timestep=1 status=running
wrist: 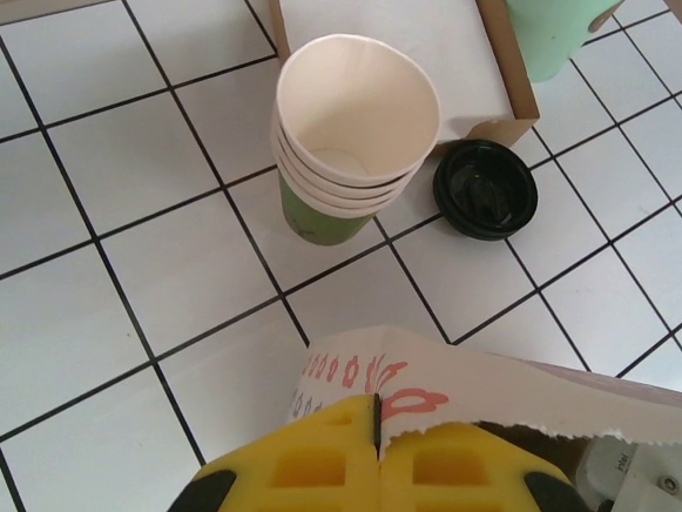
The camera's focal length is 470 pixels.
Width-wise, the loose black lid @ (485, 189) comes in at 4 inches.
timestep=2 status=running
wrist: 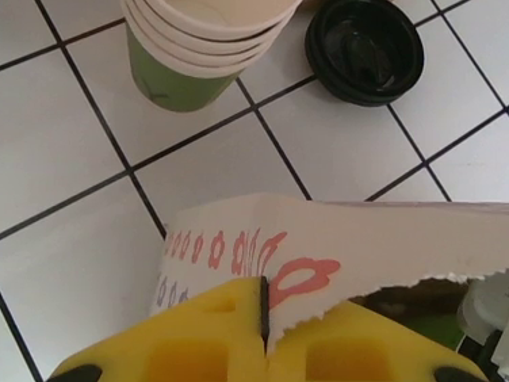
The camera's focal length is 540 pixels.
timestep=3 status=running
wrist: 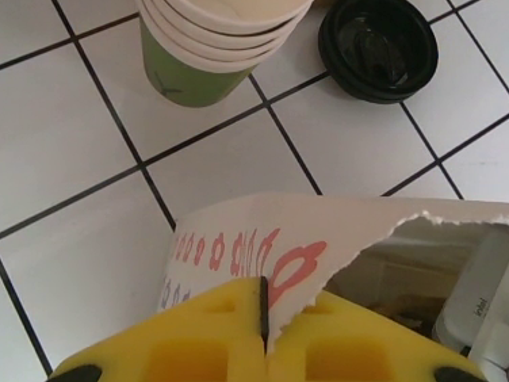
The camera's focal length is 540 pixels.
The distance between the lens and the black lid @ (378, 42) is 16 inches.
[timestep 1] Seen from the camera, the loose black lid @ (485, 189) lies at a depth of 16 inches.
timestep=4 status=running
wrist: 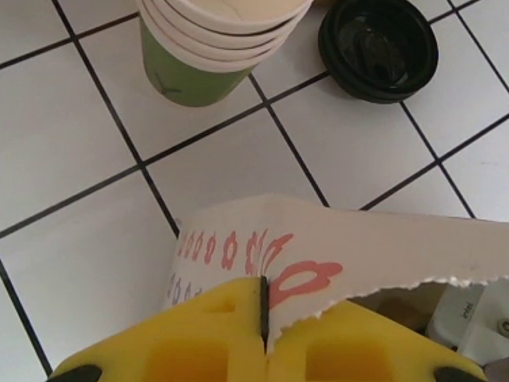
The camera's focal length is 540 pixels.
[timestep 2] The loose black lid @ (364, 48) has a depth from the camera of 16 inches.
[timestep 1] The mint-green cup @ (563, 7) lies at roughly 16 inches from the camera.
